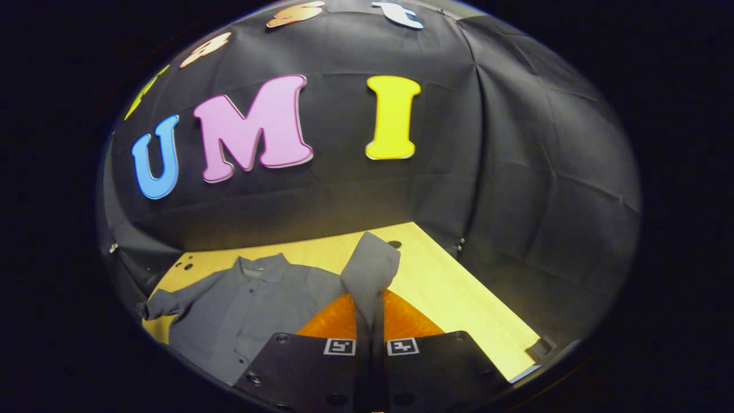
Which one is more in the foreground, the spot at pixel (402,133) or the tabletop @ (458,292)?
the tabletop @ (458,292)

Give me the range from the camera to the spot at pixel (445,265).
45.0 centimetres

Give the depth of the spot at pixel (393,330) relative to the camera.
7.7 centimetres

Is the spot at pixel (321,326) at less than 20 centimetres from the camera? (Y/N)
Y

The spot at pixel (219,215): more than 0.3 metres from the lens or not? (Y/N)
Y

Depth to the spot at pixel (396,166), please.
57.1 centimetres

